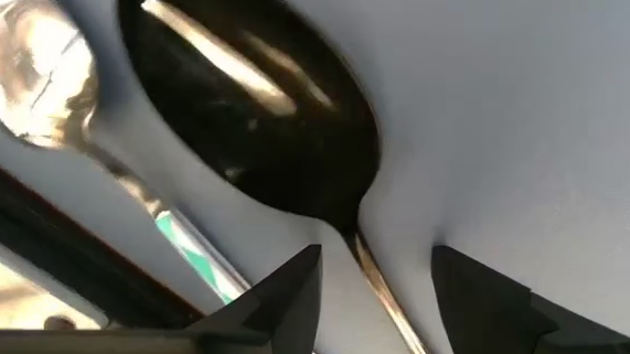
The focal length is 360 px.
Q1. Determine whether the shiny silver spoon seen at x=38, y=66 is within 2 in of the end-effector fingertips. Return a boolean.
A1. false

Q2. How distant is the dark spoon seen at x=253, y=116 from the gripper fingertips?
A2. Something like 2.2 in.

